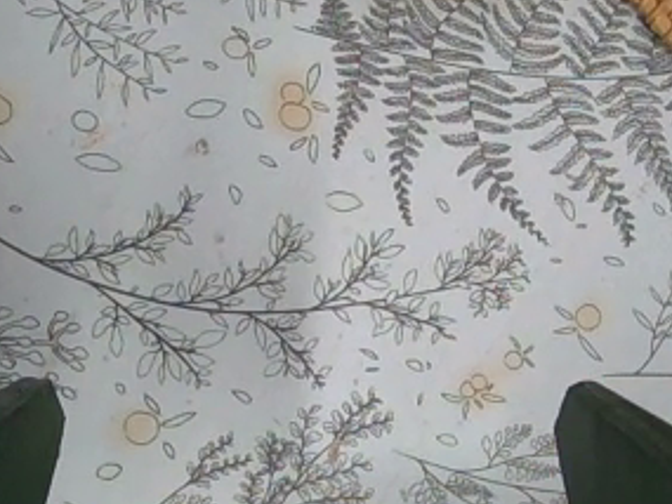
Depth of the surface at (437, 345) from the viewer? About 26.1 cm.
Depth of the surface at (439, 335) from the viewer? About 26.2 cm.
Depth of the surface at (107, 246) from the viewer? About 23.7 cm.
